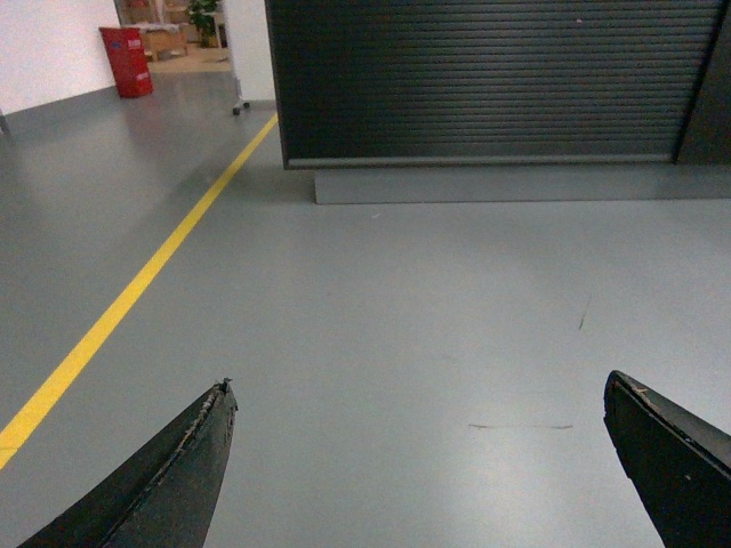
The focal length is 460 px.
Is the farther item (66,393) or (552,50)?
(552,50)

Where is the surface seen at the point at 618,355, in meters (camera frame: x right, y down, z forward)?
(0.521, 0.160, 0.986)

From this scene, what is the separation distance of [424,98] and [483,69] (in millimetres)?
203

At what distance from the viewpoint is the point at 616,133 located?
5.050 ft

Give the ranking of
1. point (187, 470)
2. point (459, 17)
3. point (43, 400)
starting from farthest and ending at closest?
point (459, 17) → point (43, 400) → point (187, 470)

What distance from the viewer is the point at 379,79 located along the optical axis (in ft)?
4.739

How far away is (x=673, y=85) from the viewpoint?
57.66 inches

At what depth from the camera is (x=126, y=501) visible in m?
0.067

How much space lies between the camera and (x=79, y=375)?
94.4cm

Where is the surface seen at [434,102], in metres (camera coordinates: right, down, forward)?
(0.184, -0.585, 1.481)

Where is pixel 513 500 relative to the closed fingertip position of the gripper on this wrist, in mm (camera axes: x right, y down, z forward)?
(202, 319, 607)

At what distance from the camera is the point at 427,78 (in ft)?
4.740

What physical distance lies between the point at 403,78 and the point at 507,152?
433 mm

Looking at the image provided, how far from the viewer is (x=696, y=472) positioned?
0.074 meters

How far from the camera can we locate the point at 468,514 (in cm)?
69.1

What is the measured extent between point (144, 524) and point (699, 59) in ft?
6.124

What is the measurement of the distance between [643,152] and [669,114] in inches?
5.31

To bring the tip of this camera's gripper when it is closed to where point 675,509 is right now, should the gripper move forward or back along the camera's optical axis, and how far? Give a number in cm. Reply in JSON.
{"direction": "back", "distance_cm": 2.1}

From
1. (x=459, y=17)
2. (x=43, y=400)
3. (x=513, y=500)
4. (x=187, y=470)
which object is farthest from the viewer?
(x=459, y=17)

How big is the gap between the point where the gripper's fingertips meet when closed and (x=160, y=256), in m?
1.431

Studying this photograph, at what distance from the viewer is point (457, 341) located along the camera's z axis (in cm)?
103.1

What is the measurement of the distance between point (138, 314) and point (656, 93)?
5.528 feet

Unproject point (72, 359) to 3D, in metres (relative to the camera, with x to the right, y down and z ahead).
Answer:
(-0.664, 0.168, 0.984)

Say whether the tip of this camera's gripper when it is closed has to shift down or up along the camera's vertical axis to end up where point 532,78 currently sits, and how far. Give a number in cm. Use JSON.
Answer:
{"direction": "up", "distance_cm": 67.4}

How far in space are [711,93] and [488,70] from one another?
2.394 ft

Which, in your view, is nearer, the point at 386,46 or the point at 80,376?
the point at 80,376

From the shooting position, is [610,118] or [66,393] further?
[610,118]
